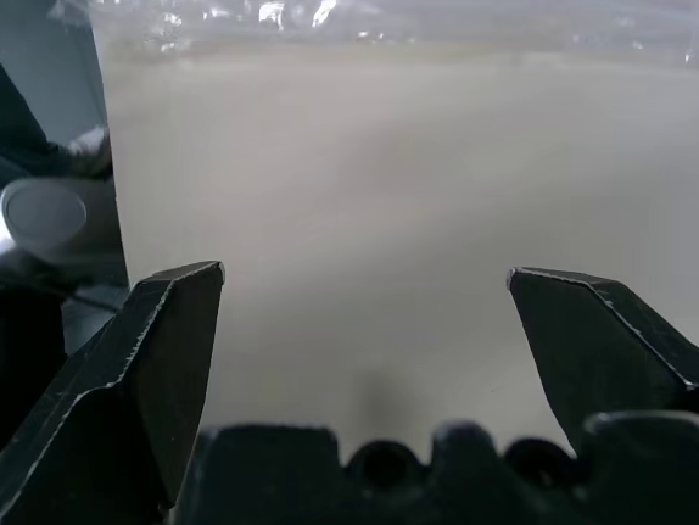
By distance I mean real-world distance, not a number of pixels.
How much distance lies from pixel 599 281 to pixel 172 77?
199 millimetres

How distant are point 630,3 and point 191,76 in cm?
18.6

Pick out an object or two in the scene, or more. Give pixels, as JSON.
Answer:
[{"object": "bag", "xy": [400, 6]}]

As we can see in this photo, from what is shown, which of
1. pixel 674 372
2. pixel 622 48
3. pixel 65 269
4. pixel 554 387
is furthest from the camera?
pixel 65 269

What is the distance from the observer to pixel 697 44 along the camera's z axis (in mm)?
186

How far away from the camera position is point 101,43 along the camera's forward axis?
226mm

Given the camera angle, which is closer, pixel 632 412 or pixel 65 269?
pixel 632 412

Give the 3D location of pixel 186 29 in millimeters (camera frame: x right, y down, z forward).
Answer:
(-75, -108, 217)

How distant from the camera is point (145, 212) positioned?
190 mm

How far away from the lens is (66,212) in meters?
0.379

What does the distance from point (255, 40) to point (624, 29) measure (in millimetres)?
152

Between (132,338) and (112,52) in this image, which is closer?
(132,338)

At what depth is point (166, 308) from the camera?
0.069 metres

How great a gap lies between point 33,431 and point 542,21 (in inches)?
8.68

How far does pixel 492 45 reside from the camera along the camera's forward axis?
19.8cm

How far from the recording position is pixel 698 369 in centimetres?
6.2

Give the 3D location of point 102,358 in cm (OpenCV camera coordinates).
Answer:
(-3.1, 1.2, 5.9)

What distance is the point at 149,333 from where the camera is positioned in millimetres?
63
